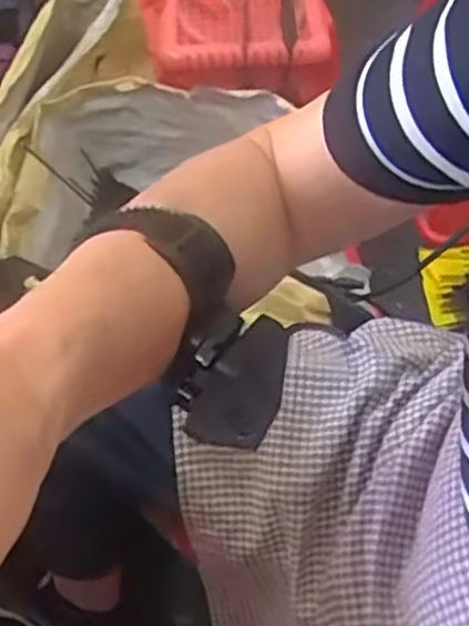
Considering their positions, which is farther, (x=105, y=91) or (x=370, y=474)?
(x=105, y=91)

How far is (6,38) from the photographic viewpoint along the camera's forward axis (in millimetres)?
1807

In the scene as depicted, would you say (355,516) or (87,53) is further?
(87,53)

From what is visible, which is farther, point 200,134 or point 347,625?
point 200,134

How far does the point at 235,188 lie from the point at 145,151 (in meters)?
0.562

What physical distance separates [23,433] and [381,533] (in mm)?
352

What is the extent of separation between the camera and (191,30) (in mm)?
1048

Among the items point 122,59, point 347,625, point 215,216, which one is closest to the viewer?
point 215,216

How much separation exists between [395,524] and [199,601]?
65.6 centimetres

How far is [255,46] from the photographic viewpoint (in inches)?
40.92

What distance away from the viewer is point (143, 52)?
0.926 metres

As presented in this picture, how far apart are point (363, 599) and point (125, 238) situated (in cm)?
31.7

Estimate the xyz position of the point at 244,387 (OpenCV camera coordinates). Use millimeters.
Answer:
(4, 27, 286)

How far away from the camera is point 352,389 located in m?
0.543

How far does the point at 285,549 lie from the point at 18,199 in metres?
0.405

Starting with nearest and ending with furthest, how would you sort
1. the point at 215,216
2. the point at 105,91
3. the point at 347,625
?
the point at 215,216 → the point at 347,625 → the point at 105,91

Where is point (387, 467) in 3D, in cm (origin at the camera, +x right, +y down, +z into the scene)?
(10.0, 10.1, 51.3)

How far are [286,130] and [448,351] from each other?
268mm

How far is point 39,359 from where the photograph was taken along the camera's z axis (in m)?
0.213

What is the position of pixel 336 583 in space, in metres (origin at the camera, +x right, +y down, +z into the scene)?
(0.067, 0.176, 0.517)

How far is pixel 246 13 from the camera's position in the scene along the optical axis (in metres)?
1.067

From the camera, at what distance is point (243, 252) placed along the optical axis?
35.3cm

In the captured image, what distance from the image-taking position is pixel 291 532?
543 millimetres
